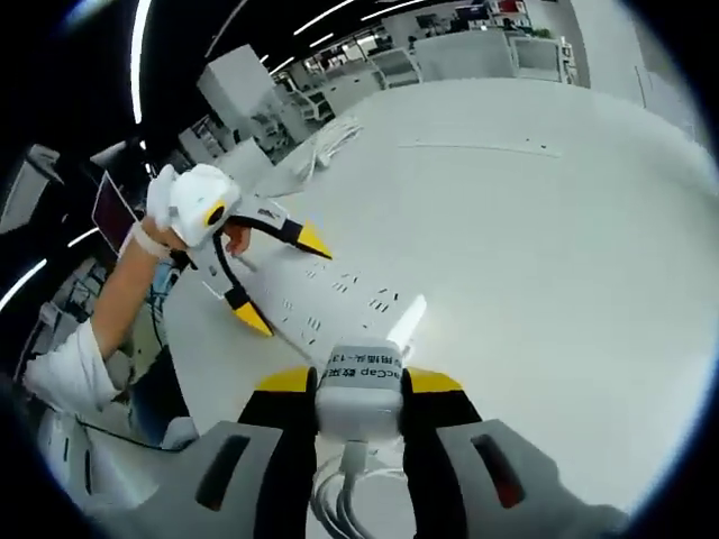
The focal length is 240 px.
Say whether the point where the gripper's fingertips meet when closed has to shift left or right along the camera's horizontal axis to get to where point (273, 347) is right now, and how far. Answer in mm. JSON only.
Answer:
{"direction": "left", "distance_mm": 110}

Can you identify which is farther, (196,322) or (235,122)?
(235,122)

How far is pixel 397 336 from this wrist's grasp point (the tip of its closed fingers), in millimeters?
51

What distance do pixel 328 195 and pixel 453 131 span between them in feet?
0.856

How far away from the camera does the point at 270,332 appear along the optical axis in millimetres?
247

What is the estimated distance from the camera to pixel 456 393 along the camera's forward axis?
78mm

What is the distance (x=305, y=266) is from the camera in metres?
0.260

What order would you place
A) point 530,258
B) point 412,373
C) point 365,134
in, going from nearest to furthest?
point 412,373 → point 530,258 → point 365,134

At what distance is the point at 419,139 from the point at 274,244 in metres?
0.323

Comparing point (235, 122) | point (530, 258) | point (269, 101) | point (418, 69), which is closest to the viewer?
point (530, 258)

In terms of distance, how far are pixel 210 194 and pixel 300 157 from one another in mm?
509

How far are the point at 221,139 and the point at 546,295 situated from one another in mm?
5838

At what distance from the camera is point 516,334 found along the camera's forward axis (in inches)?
5.89

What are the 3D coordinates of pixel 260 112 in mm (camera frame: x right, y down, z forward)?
(-1840, -2861, 3373)

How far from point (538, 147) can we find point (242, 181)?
2116 millimetres

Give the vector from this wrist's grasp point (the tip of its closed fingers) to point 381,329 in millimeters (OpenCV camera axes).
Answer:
(5, -8, 50)

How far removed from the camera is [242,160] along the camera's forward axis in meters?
1.730

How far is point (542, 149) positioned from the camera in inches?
9.57

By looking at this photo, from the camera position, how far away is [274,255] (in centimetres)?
30.0

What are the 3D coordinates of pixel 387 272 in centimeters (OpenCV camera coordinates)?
(2.7, 0.4, 24.1)

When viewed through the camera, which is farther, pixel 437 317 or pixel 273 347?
pixel 273 347

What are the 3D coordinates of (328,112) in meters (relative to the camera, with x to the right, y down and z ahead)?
(-0.448, -2.199, 2.801)

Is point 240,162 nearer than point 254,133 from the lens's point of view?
Yes

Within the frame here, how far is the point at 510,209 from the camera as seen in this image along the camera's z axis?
0.216 metres

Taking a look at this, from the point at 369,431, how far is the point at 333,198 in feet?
1.159

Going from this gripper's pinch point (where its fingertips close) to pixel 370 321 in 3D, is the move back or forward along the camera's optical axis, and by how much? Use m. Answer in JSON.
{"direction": "forward", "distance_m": 0.060}

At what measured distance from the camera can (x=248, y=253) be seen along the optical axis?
0.398m
